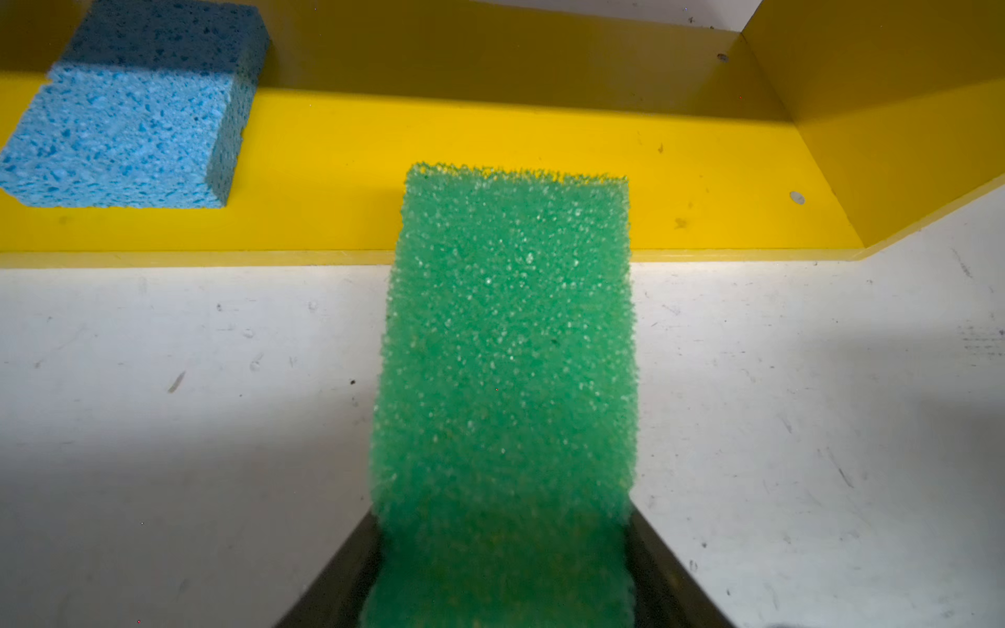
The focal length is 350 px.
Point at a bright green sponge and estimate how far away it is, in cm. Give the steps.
Position in the image: (505, 353)
Opposite edges: (378, 395), (637, 399)
Apparent size = √((637 − 378)² + (399 − 395)²) = 259 px
Actual size ≈ 6.4 cm
Distance = focal length × actual size ÷ apparent size = 350 × 6.4 ÷ 259 = 8.6 cm
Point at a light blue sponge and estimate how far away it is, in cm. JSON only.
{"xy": [124, 120], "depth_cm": 15.5}
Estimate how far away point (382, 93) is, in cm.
20.5
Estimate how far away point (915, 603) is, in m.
0.148
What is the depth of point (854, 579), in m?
0.148
